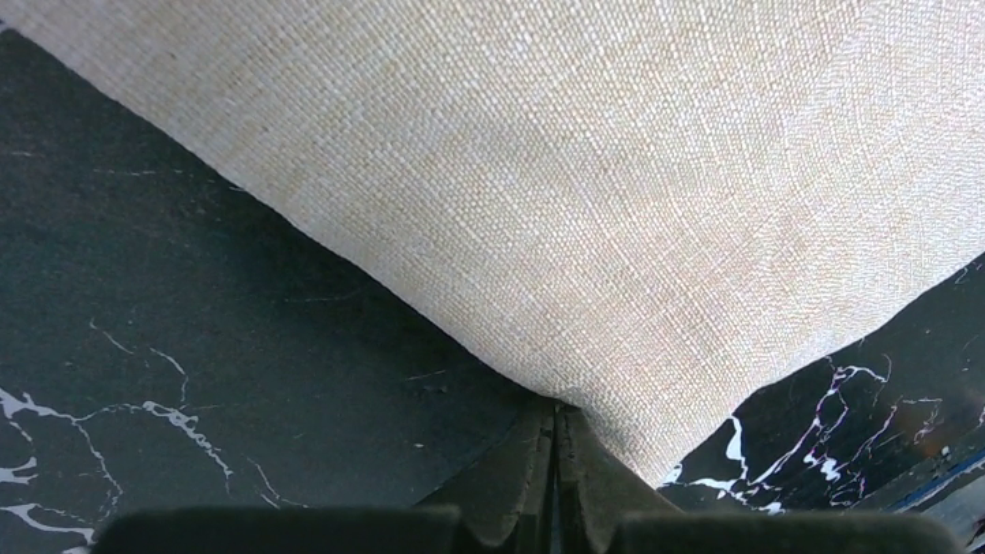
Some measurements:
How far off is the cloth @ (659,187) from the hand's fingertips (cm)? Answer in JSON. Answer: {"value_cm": 6.2}
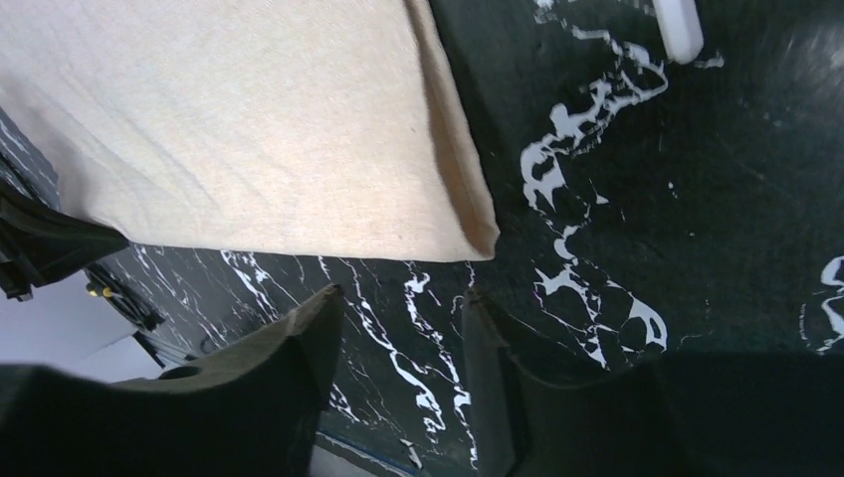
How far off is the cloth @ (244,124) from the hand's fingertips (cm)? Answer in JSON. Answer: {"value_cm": 14.5}
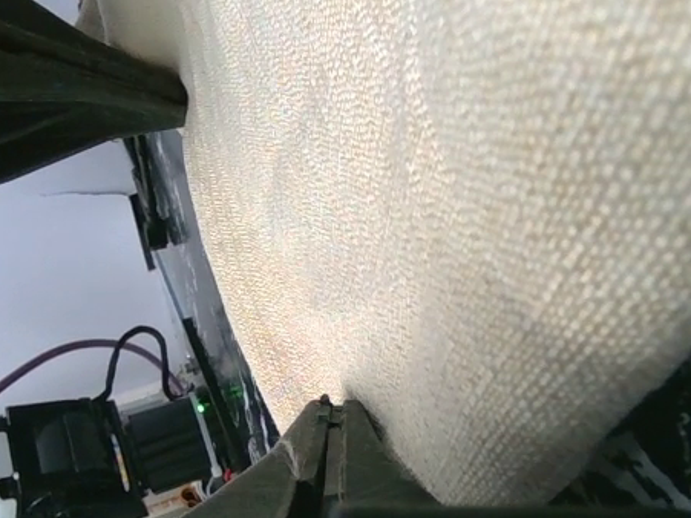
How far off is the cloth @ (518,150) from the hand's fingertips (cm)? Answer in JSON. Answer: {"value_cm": 9.4}
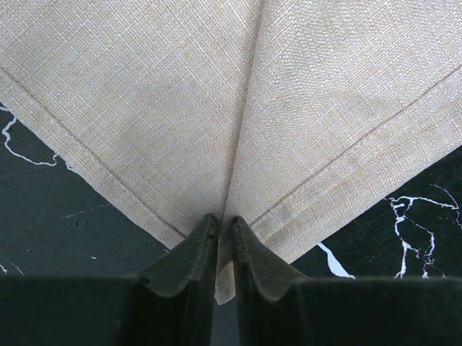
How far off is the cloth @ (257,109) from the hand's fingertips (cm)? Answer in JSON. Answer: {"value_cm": 5.3}
